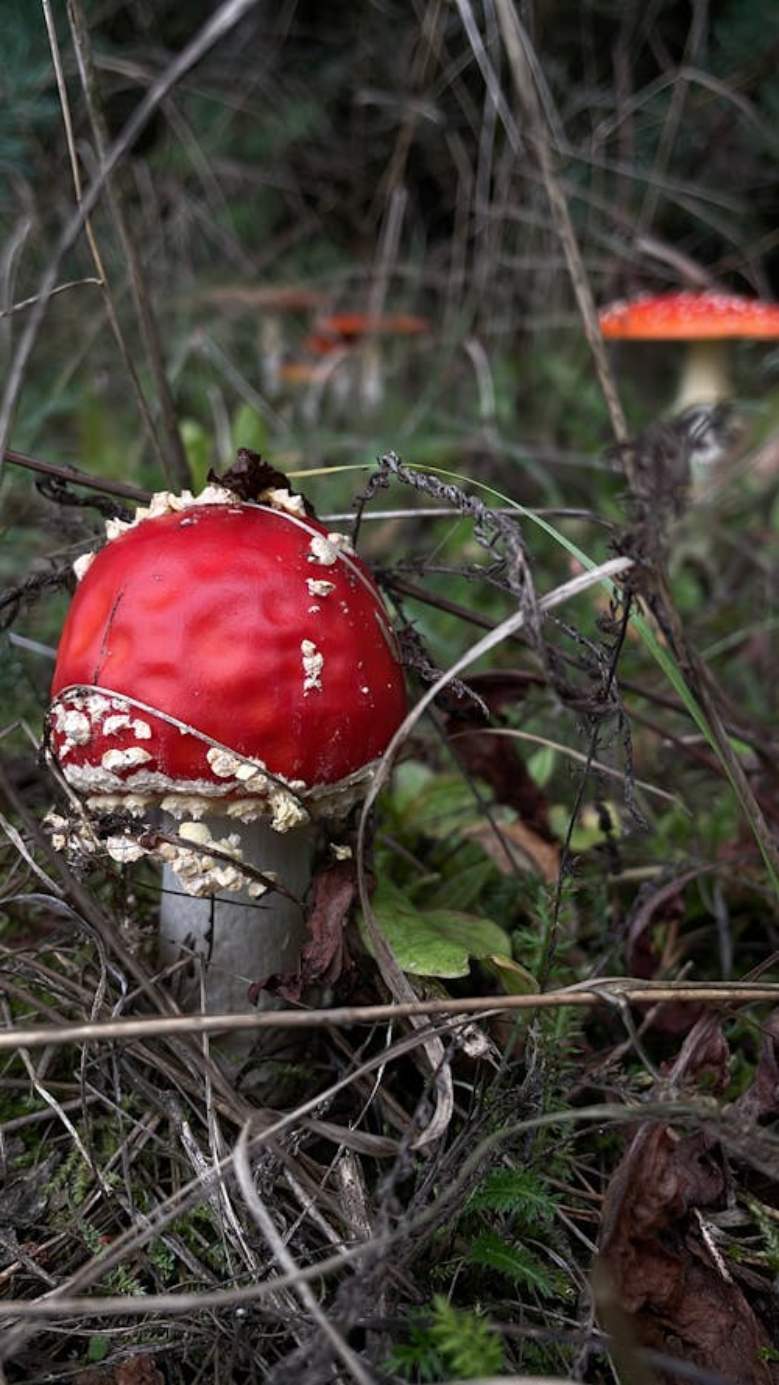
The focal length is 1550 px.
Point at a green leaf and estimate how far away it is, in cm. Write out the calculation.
Pixel: (432, 935)
Endpoints: (363, 921), (507, 952)
Apparent span = √((507 − 363)² + (952 − 921)²) = 147 px
Actual span ≈ 3.0 cm
Depth = focal length × actual span / apparent span = 1550 × 3.0 / 147 = 31.6 cm
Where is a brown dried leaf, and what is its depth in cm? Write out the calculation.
Pixel: (320, 935)
Endpoints: (289, 999), (354, 863)
Apparent span = √((354 − 289)² + (999 − 863)²) = 151 px
Actual span ≈ 3.0 cm
Depth = focal length × actual span / apparent span = 1550 × 3.0 / 151 = 30.8 cm
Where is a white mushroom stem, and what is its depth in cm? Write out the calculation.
Pixel: (237, 913)
Endpoints: (195, 1008), (273, 829)
Apparent span = √((273 − 195)² + (1008 − 829)²) = 195 px
Actual span ≈ 4.1 cm
Depth = focal length × actual span / apparent span = 1550 × 4.1 / 195 = 32.6 cm
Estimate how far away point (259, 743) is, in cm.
28.8
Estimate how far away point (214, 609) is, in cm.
29.0
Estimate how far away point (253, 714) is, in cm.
28.8
